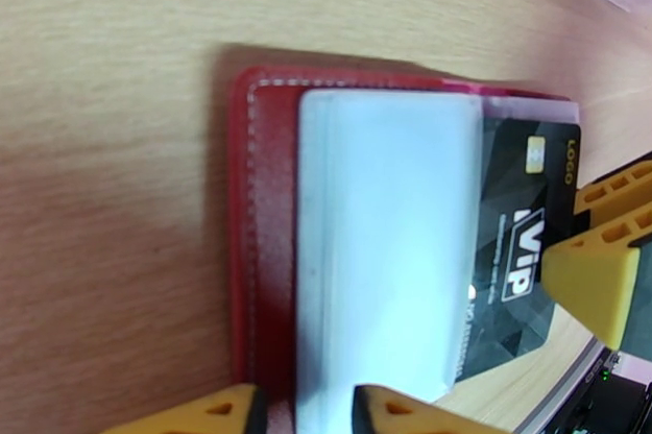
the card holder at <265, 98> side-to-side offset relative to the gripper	0.8 cm to the left
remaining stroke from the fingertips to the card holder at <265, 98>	2.0 cm
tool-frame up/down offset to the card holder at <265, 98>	6.2 cm up
